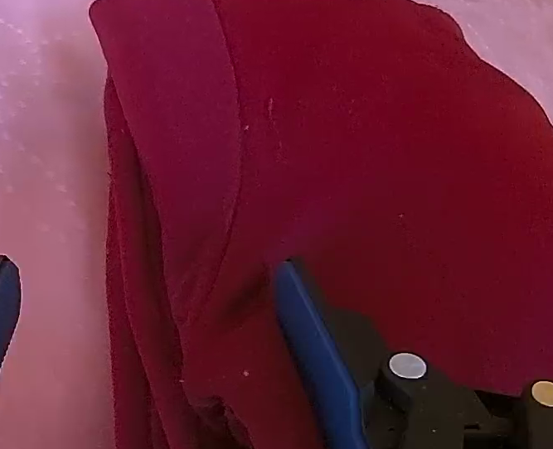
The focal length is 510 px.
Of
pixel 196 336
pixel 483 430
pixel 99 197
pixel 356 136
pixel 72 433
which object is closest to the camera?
pixel 483 430

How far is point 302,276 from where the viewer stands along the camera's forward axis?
10.9 cm

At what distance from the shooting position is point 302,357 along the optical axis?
0.335 ft

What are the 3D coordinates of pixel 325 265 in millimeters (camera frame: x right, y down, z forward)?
(13, 11, 135)

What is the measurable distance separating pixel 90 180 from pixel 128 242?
62 mm

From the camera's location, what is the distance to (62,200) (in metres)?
0.182

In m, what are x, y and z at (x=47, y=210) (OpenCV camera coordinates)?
(-0.085, -0.004, 0.178)

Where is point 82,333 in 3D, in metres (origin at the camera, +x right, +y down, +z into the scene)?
(-0.061, 0.037, 0.156)

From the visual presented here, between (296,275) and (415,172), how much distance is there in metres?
0.068

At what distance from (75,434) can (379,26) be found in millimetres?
184

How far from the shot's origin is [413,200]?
152 millimetres

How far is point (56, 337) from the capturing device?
0.152m

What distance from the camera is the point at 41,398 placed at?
0.456ft

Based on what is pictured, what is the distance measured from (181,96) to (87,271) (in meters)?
0.069

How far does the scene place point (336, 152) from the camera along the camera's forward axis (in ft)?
0.509

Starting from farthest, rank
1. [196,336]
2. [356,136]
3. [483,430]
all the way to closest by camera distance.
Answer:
[356,136]
[196,336]
[483,430]

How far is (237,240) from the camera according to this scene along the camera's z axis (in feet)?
0.438

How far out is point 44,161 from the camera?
0.191 m

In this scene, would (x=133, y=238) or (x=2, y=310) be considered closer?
(x=2, y=310)

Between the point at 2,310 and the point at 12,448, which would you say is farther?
the point at 12,448

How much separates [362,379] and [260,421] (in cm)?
2.6

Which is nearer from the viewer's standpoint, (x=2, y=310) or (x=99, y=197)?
(x=2, y=310)

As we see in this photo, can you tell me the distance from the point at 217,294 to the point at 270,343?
0.067 ft
